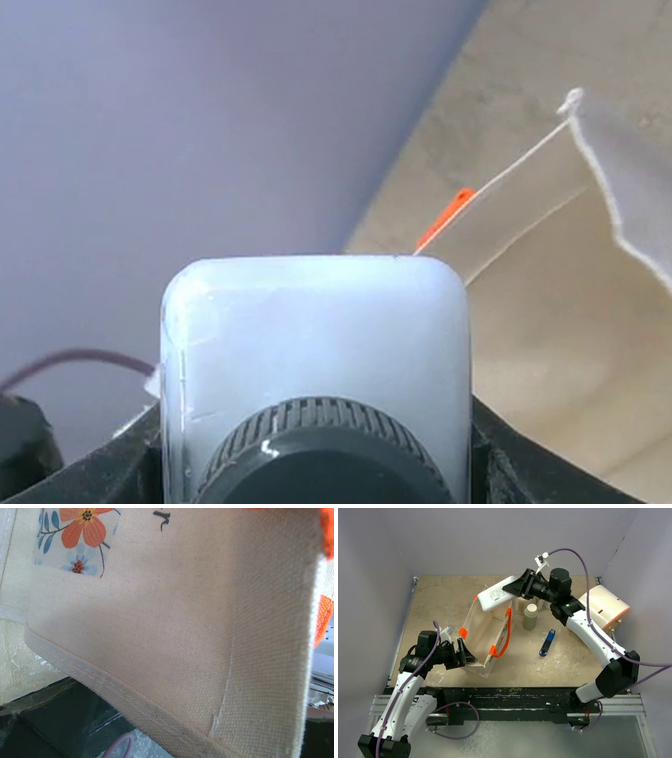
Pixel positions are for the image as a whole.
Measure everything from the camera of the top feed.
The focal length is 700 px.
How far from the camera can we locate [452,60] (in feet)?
2.679

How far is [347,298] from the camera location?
0.349ft

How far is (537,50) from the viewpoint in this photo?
67.6cm

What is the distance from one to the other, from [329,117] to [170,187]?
18.9 centimetres

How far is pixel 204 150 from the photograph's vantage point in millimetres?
725

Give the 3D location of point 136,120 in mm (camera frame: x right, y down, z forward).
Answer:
(-195, -127, 685)

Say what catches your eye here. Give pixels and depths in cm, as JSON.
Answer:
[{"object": "bottle", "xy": [314, 396], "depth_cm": 9.9}]

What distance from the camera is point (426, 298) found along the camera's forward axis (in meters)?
0.107

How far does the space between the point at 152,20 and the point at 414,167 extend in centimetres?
29.8

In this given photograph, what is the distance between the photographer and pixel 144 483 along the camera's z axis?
0.091m

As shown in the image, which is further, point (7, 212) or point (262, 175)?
point (262, 175)

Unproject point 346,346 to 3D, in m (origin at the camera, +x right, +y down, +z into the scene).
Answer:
(0.002, 0.014, 0.104)

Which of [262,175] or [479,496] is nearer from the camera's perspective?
[479,496]

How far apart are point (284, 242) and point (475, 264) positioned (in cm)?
50.7

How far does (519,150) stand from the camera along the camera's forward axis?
25.15 inches

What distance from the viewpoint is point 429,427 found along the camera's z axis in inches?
4.05

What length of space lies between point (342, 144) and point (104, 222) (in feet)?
0.896
